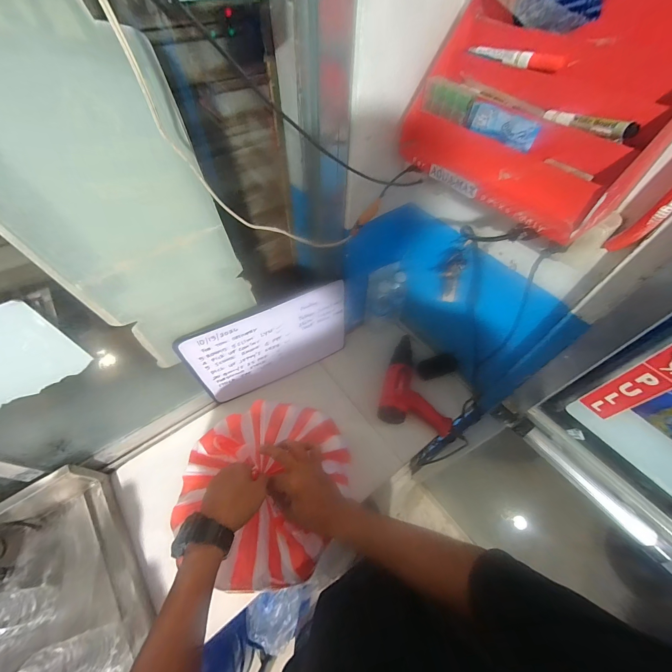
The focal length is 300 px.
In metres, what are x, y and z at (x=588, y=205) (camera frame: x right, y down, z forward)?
(0.293, -0.151, 0.346)

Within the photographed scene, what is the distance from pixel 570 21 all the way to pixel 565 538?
1.73 meters

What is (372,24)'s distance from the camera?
15.46 inches

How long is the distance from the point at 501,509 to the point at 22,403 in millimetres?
1741

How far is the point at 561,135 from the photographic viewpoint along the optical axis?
1.180 ft

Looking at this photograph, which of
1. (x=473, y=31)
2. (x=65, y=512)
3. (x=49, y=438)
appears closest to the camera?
(x=473, y=31)

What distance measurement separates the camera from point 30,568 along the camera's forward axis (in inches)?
23.36

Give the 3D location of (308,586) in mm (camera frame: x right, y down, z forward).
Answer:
(-81, 726, 865)

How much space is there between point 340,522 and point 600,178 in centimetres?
55.5

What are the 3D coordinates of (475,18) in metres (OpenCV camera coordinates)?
(0.191, -0.435, 0.409)

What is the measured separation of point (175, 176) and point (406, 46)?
1.252 ft

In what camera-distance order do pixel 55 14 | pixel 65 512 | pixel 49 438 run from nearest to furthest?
1. pixel 55 14
2. pixel 49 438
3. pixel 65 512

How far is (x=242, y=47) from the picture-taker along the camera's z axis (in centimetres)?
55.2

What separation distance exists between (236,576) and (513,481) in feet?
4.53

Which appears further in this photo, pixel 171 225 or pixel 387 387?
pixel 387 387

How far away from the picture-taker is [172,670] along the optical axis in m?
0.28

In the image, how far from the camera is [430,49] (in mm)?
455

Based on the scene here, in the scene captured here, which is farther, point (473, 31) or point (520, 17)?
point (473, 31)

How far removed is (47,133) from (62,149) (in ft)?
0.06

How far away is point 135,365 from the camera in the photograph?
0.68 m

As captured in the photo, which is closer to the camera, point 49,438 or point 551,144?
point 551,144

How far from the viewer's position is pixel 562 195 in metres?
0.36

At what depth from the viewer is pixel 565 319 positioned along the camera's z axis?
52.3 cm
